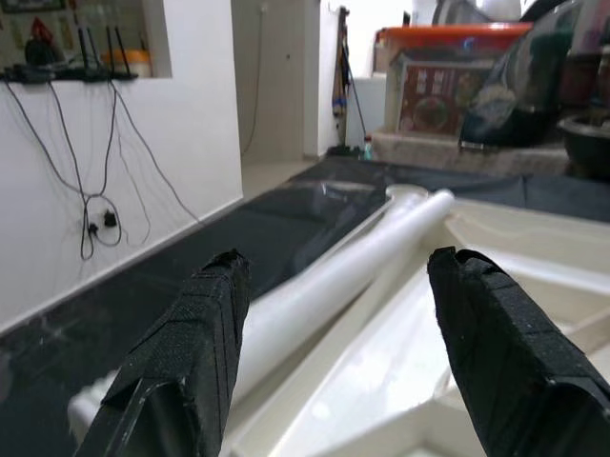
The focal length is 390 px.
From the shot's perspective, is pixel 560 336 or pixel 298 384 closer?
pixel 560 336

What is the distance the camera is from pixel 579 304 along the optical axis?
0.932 ft

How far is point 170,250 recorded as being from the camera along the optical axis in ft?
1.38

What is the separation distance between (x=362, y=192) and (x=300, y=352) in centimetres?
39.8

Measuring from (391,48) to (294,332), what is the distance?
3.299ft

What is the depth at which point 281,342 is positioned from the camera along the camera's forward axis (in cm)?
20.2

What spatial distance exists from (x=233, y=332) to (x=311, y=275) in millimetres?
150

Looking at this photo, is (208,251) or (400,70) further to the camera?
(400,70)

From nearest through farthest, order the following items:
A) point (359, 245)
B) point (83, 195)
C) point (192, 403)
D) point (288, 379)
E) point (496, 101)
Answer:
point (192, 403)
point (288, 379)
point (359, 245)
point (496, 101)
point (83, 195)

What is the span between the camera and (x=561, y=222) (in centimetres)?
41.0

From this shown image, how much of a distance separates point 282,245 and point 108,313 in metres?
0.19

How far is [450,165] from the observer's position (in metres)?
1.01

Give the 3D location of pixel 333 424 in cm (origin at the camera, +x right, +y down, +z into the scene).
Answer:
(1.4, 10.8, 21.1)

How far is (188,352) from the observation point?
65 mm

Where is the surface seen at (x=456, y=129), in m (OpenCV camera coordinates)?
(0.385, -0.249, 1.005)

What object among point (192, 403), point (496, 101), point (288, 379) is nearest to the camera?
point (192, 403)

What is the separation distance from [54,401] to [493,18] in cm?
160.1

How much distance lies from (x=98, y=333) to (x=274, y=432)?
0.584 feet

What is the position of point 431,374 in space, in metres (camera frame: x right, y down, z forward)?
(0.079, 0.096, 0.249)

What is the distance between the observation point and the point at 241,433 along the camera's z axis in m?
0.17

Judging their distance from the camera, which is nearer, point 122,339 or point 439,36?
point 122,339

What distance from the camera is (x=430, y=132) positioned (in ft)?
3.41

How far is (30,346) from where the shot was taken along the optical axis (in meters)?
0.28
